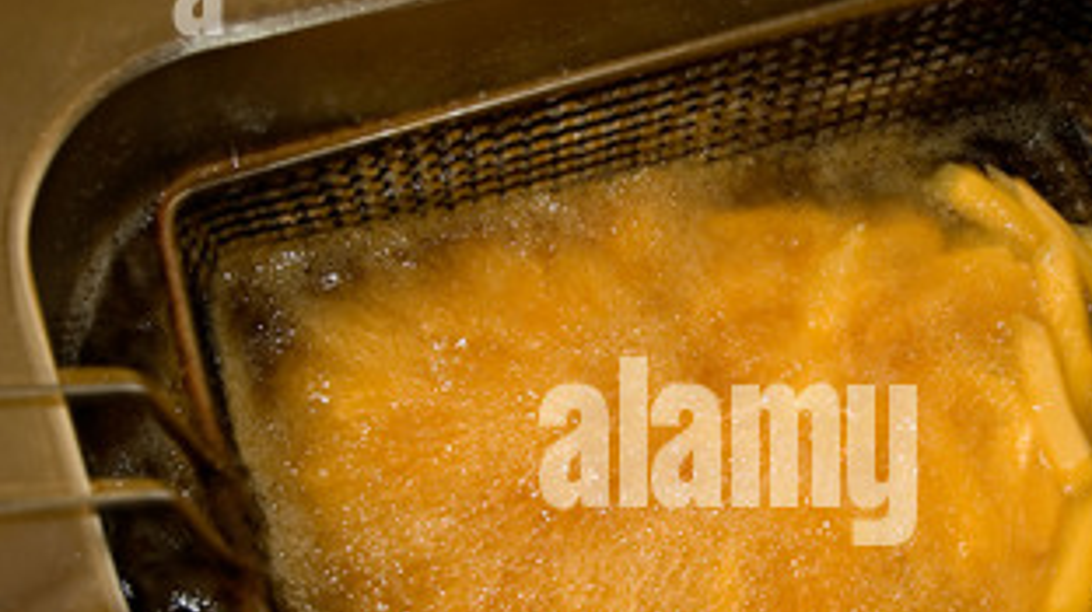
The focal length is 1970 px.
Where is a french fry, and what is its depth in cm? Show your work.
Location: (1065, 302)
Edge pixels: (1027, 183), (1090, 428)
Span in pixels = sqrt((1090 - 1027)**2 + (428 - 183)**2) = 253 px
True span ~ 7.2 cm
Depth = focal length * true span / span in pixels = 1970 * 7.2 / 253 = 56.1 cm
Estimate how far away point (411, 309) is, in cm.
55.3
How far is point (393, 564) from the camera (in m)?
0.524
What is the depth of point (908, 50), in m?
0.578
